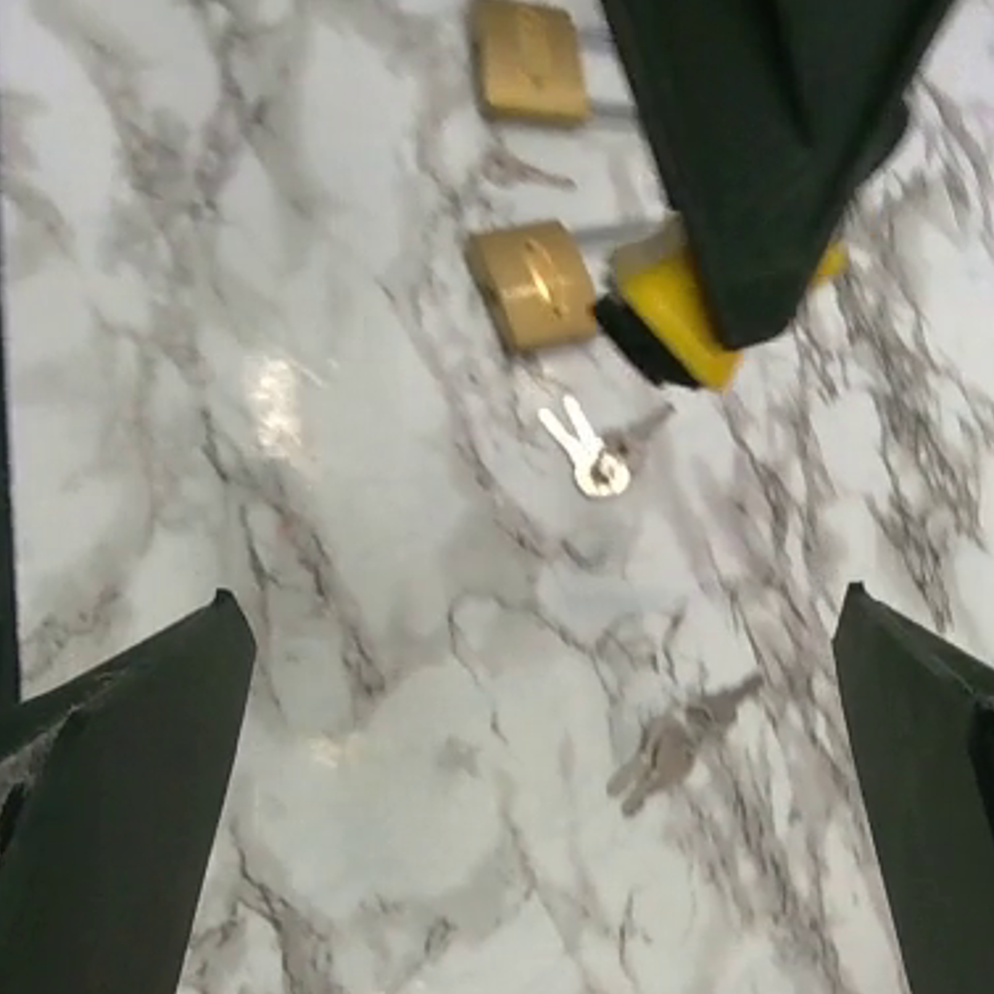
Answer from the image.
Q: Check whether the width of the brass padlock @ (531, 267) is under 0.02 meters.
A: No.
